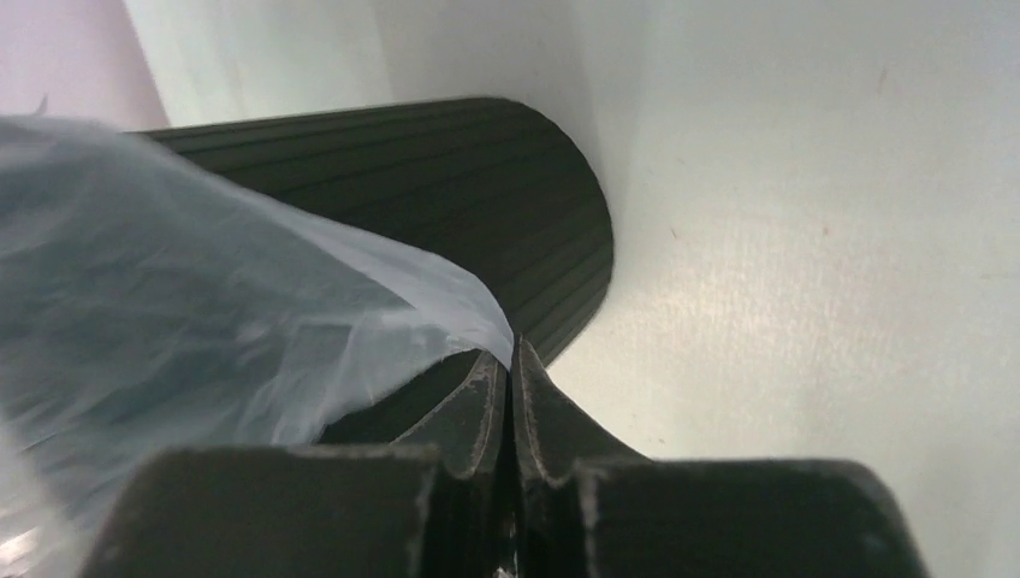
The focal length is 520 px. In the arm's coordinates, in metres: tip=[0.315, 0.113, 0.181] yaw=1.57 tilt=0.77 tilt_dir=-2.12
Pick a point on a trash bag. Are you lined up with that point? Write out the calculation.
Trash bag: pixel (218, 319)
Where the gripper would land, going straight down: (725, 193)
Error right in the image ≈ -0.068 m
Error up in the image ≈ 0.006 m, after correcting for the viewing angle (in raw pixels, the point is below the landing spot)
Image right, in the arm's axes = (cos(yaw), sin(yaw)) = (cos(1.57), sin(1.57)) = (0.001, 1.000)
Image up, in the arm's axes = (-sin(yaw), cos(yaw)) = (-1.000, 0.001)
Move = error right * image right + error up * image up = -0.068 * (0.001, 1.000) + 0.006 * (-1.000, 0.001) = (-0.006, -0.068) m
New position = tip + move = (0.315, 0.113) + (-0.006, -0.068) = (0.309, 0.045) m
Length of the move = sqrt((-0.006)^2 + (-0.068)^2) = 0.068 m
Lined up (within 0.02 m)? 0.068 >= 0.02, so no
